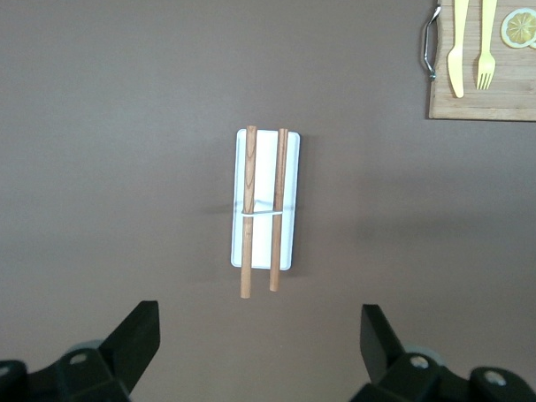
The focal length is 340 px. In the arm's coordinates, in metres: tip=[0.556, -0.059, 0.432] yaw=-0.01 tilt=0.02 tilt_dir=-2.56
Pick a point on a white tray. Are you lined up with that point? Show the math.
White tray: at (266, 143)
Going straight down, the gripper lands at: (279, 211)
Offset right in the picture ~ -0.020 m
Offset up in the picture ~ 0.105 m
Picture right, in the arm's axes = (cos(yaw), sin(yaw)) = (cos(-0.01), sin(-0.01)) = (1.000, -0.010)
Picture up, in the arm's axes = (-sin(yaw), cos(yaw)) = (0.010, 1.000)
Move = offset right * picture right + offset up * picture up = -0.020 * (1.000, -0.010) + 0.105 * (0.010, 1.000) = (-0.019, 0.105) m
New position = tip + move = (0.556, -0.059) + (-0.019, 0.105) = (0.537, 0.046) m
Distance to move = sqrt((-0.019)**2 + 0.105**2) = 0.107 m
Lined up (within 0.02 m)? 0.107 >= 0.02, so no
